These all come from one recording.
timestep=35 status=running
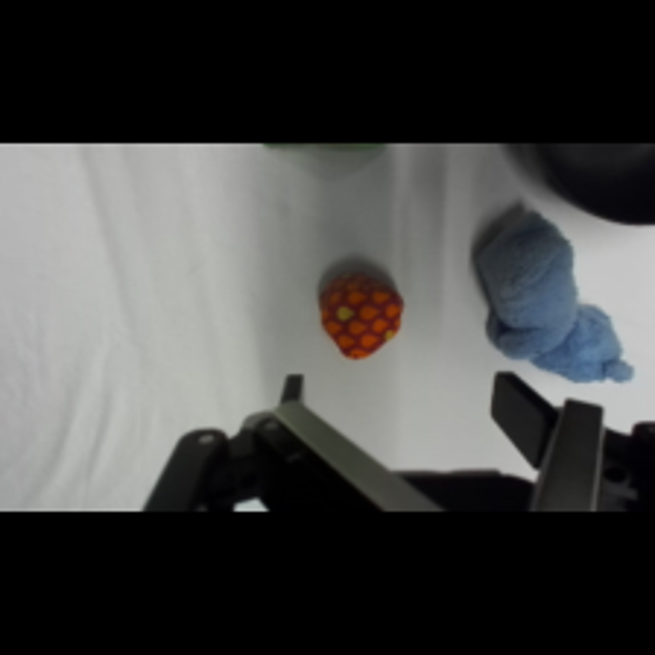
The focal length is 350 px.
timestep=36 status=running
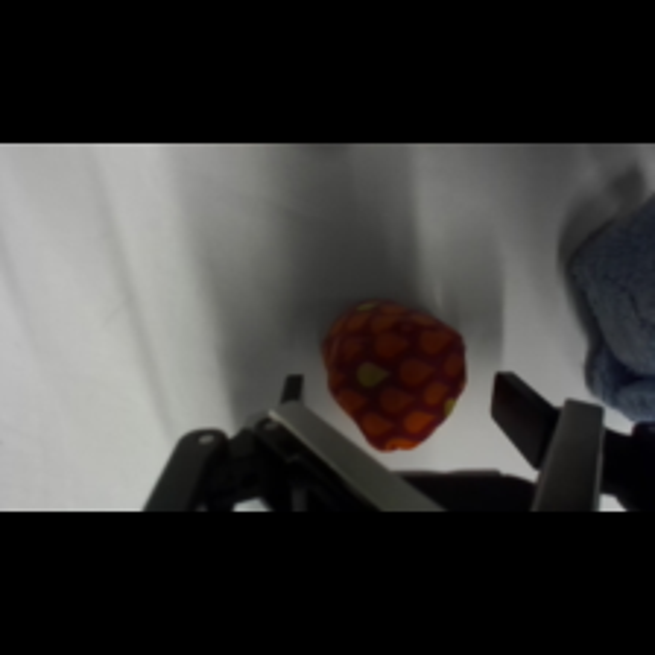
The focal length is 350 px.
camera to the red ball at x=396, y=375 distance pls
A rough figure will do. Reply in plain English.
Relative to the camera, the red ball at x=396, y=375 sits at a depth of 156 mm.

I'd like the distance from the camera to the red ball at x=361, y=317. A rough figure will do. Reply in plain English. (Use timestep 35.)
In camera coordinates, the red ball at x=361, y=317 has a depth of 278 mm.

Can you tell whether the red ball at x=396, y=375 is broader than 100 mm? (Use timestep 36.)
no

